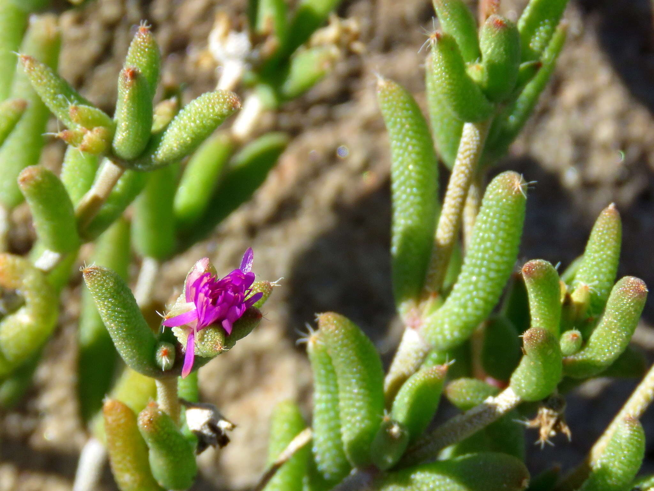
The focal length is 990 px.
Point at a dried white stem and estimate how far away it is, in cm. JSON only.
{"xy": [455, 201], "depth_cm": 8.5}
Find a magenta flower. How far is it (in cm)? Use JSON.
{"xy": [214, 301], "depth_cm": 6.6}
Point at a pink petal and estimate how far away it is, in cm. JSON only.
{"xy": [189, 354], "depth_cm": 6.7}
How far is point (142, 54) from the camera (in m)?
0.078
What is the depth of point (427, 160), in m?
0.086
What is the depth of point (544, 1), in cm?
8.2
